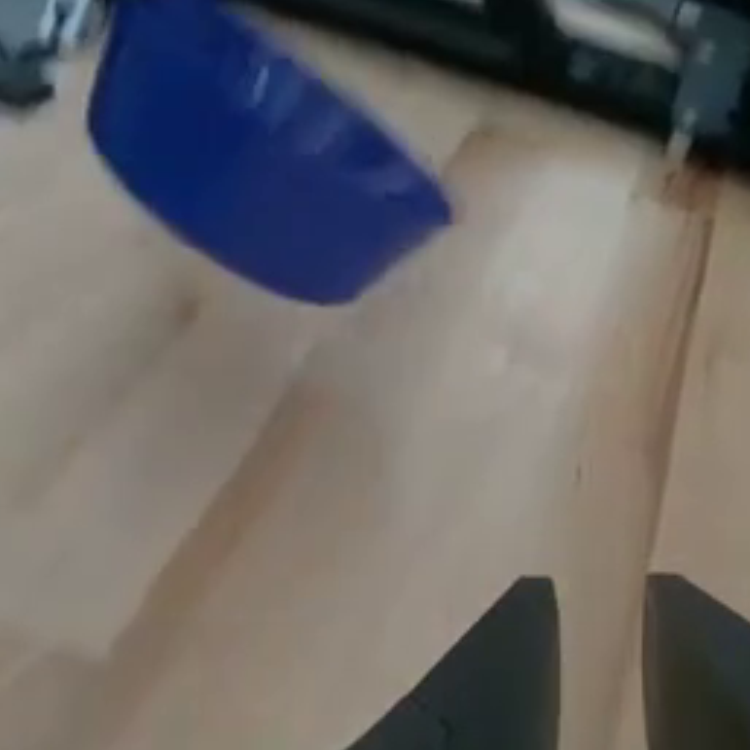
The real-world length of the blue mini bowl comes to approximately 3.7 inches.
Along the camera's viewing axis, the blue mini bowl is 9.4 inches out.
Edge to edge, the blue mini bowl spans 2.2 inches.
